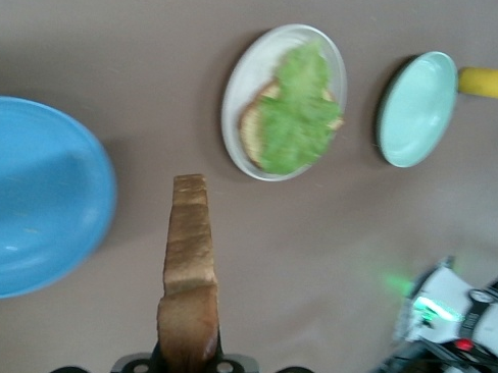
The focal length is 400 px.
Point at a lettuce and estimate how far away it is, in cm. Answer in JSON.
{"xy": [296, 117], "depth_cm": 50.4}
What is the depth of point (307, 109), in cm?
50.5
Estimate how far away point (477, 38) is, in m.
0.731
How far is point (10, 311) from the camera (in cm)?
42.7
